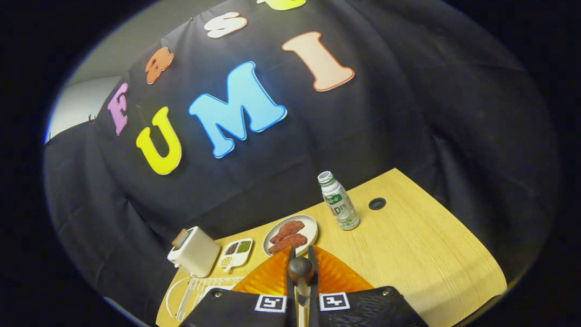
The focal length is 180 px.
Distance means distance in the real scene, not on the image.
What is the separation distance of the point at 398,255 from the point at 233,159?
0.639 metres

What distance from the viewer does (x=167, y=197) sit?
0.722m

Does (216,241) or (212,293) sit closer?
(212,293)

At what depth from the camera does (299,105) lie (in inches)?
23.62

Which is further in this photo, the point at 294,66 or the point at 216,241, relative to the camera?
the point at 216,241

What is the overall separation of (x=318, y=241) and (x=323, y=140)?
15.30 inches

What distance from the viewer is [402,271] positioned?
0.221 metres

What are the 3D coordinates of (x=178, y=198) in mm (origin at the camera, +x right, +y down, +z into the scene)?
(-550, 180, 721)

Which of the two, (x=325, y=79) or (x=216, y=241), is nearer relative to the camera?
(x=325, y=79)

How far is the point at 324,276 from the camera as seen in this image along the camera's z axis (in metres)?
0.087

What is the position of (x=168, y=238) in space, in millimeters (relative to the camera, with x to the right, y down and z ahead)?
(-777, 502, 813)

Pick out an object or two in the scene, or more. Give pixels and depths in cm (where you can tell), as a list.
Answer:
- wooden table (428,257): 21.0 cm
- orange plate (331,276): 8.6 cm
- tabletop (376,204): 45.6 cm
- spoon (300,270)
- upright white bottle (339,201): 38.7 cm
- white toaster (194,251): 50.2 cm

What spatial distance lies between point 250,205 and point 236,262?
0.282 meters

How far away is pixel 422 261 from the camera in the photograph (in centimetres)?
20.9

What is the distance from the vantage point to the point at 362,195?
0.533 m

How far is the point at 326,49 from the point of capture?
536mm

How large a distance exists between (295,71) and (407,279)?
756 millimetres

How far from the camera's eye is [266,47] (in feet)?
1.815
